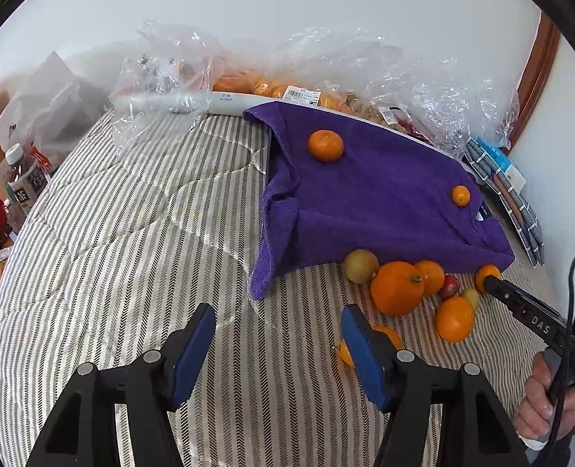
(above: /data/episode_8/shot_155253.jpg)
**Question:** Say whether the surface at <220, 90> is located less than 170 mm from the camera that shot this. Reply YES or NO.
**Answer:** NO

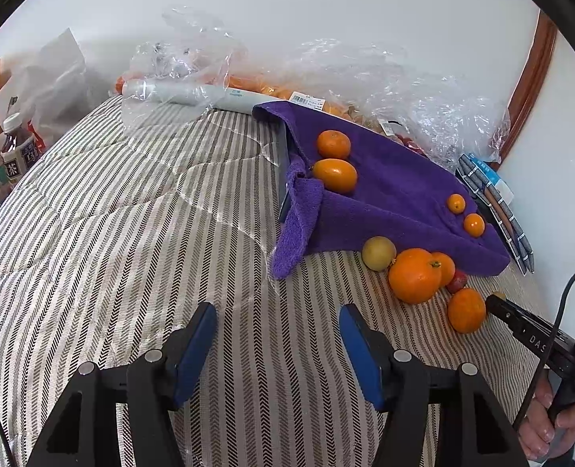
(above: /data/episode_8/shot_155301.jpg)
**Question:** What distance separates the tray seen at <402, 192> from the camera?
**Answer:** 276 mm

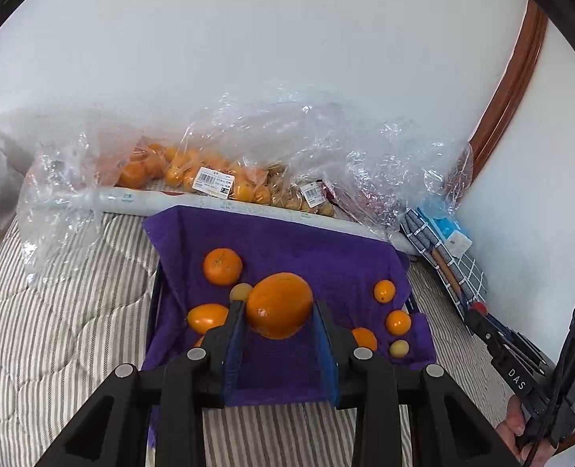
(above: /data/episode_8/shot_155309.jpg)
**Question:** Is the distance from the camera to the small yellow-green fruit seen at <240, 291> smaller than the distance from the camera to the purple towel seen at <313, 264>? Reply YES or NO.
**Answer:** YES

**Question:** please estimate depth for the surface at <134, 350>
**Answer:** 175 mm

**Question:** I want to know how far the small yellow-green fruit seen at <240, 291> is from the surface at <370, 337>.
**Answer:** 148 mm

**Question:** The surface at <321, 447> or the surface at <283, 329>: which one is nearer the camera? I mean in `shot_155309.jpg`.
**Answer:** The surface at <283, 329>

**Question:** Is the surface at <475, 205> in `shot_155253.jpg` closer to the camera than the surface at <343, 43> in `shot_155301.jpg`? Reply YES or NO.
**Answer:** YES

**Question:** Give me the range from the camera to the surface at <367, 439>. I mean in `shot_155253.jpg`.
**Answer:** 110 mm

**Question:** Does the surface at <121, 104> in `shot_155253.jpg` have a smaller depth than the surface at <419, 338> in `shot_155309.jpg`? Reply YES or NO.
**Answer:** YES

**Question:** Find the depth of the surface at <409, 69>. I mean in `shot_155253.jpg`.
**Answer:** 346 mm

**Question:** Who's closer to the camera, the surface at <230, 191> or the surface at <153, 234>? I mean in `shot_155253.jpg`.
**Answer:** The surface at <153, 234>

